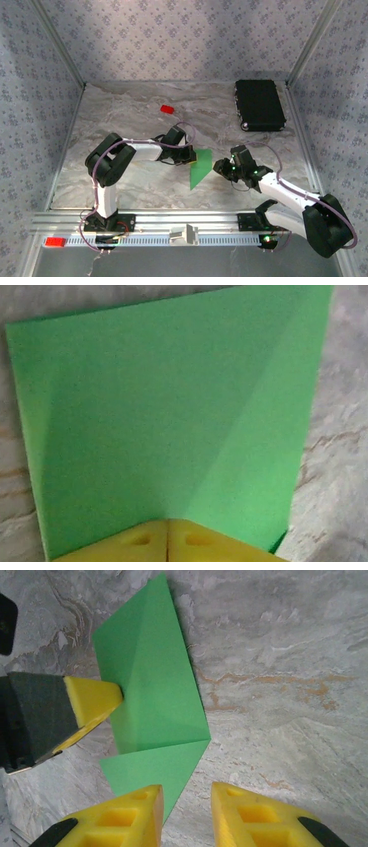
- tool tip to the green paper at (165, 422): 1.2 inches.
